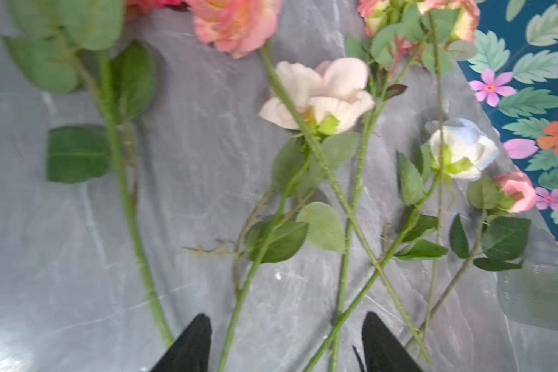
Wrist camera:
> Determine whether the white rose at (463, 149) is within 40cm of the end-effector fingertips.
Yep
